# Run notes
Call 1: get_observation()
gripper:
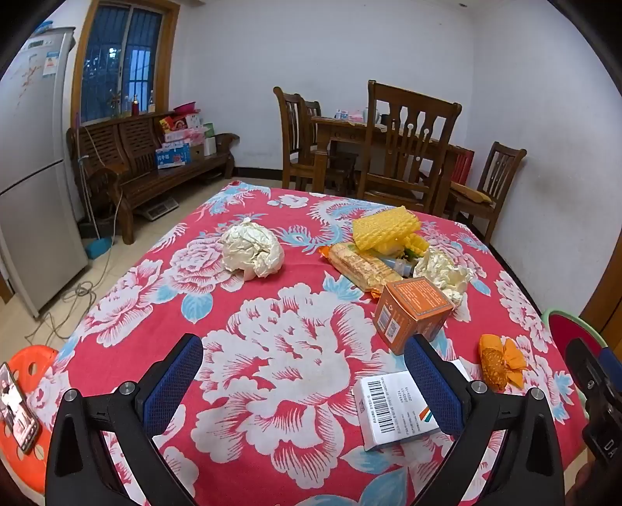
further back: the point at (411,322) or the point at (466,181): point at (466,181)
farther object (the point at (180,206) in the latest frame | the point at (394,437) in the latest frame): point at (180,206) in the latest frame
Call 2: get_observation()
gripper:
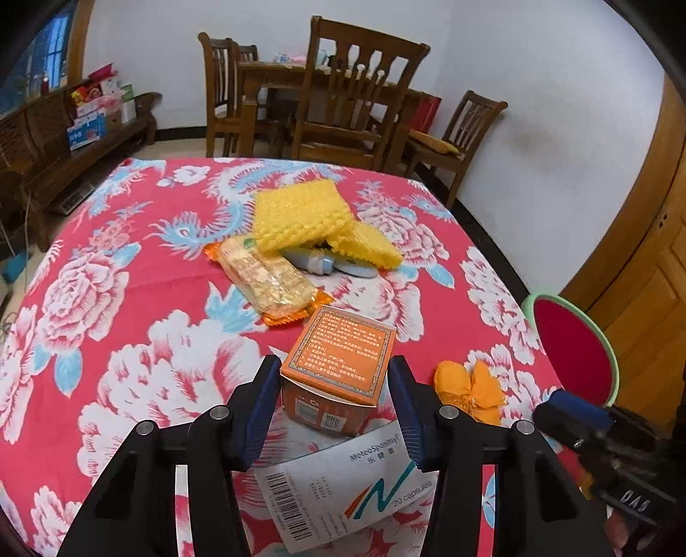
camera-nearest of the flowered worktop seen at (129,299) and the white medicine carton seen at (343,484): white medicine carton
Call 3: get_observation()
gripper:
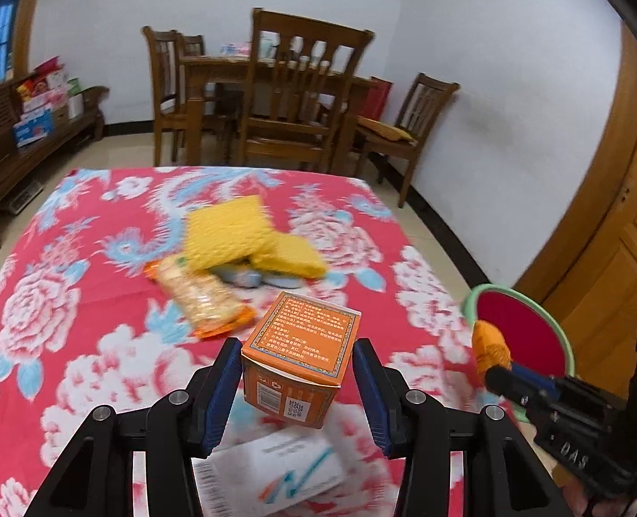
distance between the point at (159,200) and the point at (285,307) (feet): 1
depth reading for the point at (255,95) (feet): 3
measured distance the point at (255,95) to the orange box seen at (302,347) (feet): 4
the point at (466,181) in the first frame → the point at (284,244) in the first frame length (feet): 8
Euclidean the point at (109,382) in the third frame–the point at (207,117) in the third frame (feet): 4
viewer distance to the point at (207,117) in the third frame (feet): 4
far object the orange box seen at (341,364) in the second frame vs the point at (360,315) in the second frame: point at (360,315) in the second frame
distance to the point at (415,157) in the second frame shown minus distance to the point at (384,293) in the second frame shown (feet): 3
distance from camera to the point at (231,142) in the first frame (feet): 8
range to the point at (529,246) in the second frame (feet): 4
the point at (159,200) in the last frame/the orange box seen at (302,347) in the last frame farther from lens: point at (159,200) in the last frame
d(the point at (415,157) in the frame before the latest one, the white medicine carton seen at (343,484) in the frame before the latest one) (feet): 5
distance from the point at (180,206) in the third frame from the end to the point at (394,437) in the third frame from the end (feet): 7
